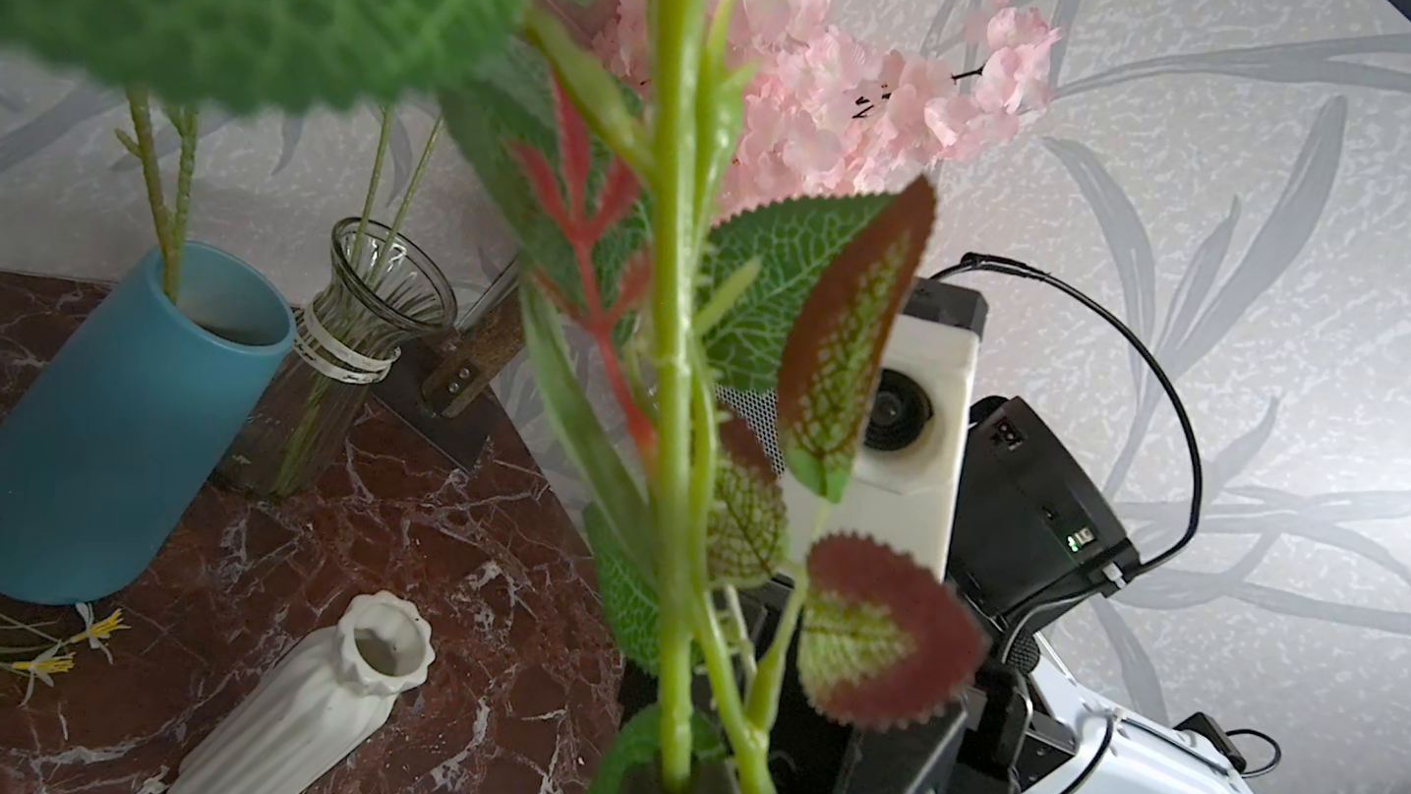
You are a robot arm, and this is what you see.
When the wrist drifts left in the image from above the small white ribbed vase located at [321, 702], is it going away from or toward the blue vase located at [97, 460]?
toward

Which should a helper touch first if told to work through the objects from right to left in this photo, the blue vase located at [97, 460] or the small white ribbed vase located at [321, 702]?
the small white ribbed vase

